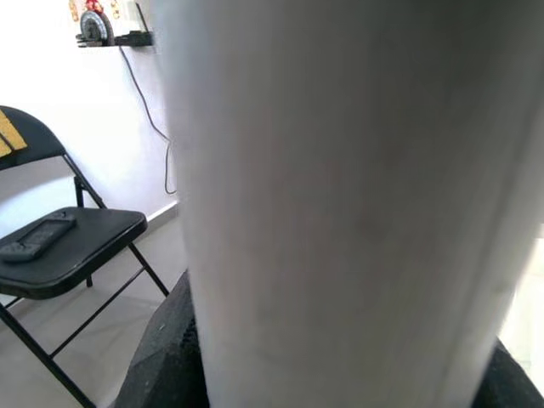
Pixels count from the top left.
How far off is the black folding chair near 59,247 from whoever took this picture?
84.5 cm.
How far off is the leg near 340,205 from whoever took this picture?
4.7 cm.
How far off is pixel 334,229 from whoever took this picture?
4.8 cm.
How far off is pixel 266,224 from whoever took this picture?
5.0 cm.
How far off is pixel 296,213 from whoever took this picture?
4.8 cm.
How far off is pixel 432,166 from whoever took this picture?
4.4 cm.
